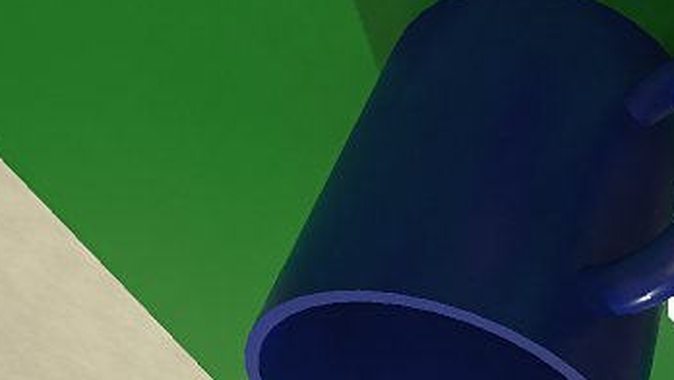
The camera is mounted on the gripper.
farther of the mug located at [510, 243] and point [270, 57]: Point [270, 57]
3D dist point [163, 134] to the mug located at [510, 243]: 6.4 inches
larger camera distance point [163, 134] or point [458, 243]: Point [163, 134]
sensor-to-point [184, 243] distance: 14.3 inches
point [37, 305] depth beyond point [80, 84]: 62.0 inches
lens-to-point [10, 70] distance: 12.9 inches
dist point [37, 305] to point [10, 70]: 64.7 inches
